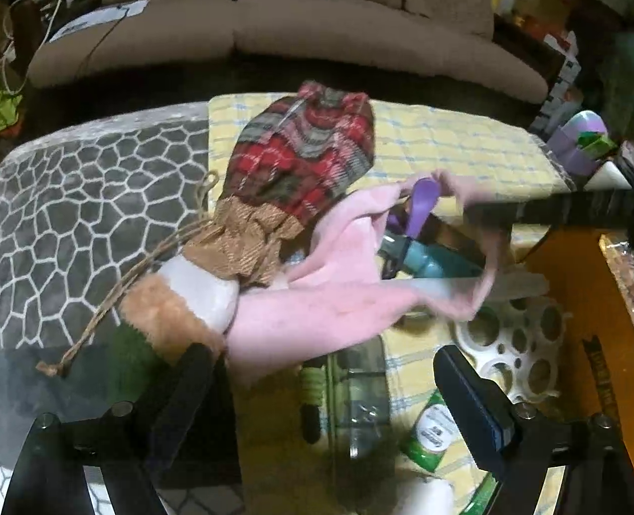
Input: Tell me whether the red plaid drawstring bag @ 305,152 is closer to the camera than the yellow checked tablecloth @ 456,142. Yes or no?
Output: yes
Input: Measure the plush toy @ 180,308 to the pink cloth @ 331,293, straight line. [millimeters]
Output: 77 mm
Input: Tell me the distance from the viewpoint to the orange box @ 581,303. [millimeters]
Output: 183 mm
